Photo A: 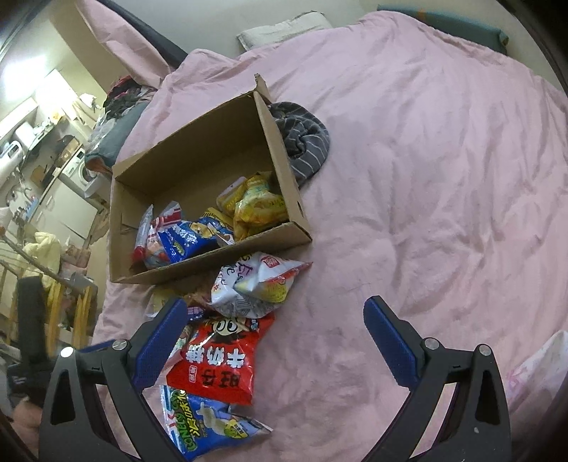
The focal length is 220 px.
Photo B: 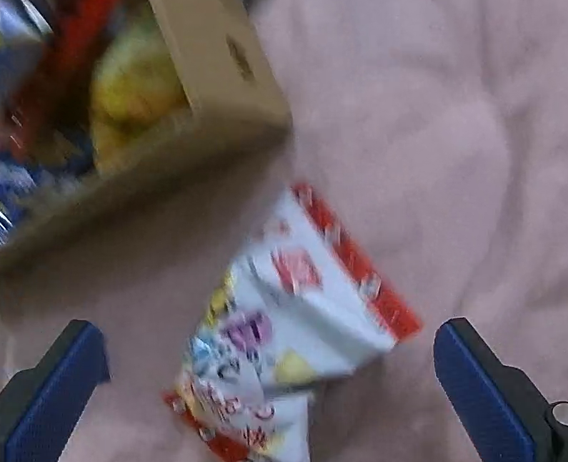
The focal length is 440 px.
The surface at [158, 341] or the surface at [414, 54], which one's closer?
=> surface at [414, 54]
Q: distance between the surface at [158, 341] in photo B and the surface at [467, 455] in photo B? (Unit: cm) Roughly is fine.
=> 16
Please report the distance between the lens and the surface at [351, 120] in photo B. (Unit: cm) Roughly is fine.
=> 19
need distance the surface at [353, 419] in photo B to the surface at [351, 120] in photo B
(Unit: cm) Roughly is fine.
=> 13
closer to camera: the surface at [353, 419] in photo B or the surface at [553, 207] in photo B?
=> surface at [553, 207] in photo B
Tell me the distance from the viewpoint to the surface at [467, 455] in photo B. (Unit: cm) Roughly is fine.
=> 14
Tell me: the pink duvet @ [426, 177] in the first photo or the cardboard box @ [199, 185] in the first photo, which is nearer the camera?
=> pink duvet
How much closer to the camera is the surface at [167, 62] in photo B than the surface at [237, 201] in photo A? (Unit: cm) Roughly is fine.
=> 10
